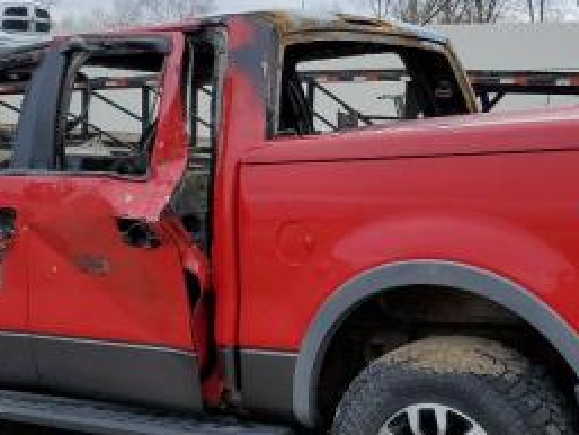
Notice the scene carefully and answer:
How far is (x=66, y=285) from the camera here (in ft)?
13.2

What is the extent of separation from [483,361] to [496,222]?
405 millimetres

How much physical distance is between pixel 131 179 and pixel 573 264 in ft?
5.36

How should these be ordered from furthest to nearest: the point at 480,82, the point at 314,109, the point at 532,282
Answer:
1. the point at 480,82
2. the point at 314,109
3. the point at 532,282

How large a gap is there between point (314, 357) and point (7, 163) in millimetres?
1586

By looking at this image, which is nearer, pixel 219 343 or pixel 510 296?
pixel 510 296

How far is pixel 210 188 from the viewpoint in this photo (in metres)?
3.70

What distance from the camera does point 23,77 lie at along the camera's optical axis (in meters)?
4.66

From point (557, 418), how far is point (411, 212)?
71cm

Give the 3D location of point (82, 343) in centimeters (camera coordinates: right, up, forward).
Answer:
(-76, -47, 402)

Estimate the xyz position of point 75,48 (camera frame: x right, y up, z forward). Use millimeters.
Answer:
(-824, 651, 4211)

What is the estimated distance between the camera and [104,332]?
3.94 meters

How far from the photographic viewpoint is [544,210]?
9.59ft

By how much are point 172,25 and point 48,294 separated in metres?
1.10

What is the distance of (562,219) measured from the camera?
289cm

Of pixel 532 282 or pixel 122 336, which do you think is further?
pixel 122 336

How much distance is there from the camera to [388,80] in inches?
237

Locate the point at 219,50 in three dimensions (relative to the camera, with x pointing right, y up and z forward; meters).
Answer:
(-0.24, 0.58, 3.79)

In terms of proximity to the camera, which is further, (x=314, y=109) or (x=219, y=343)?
(x=314, y=109)

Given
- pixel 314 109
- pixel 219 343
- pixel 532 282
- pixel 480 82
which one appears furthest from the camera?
pixel 480 82

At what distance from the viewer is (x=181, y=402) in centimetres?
382

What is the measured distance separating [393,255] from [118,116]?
2316mm

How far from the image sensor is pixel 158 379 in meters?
3.84
